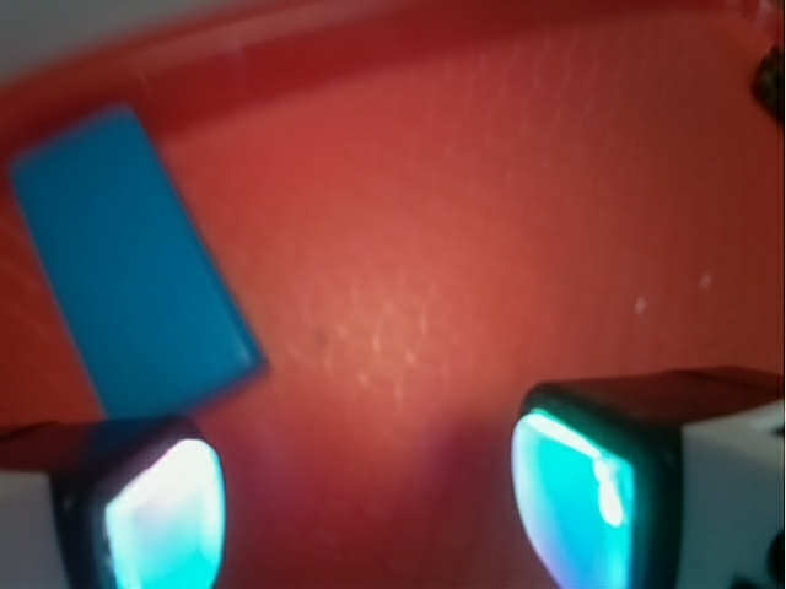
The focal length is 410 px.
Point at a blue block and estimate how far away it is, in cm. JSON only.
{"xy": [130, 269], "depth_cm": 9.4}
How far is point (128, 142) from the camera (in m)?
0.101
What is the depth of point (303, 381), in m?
0.097
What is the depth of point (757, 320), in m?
0.113
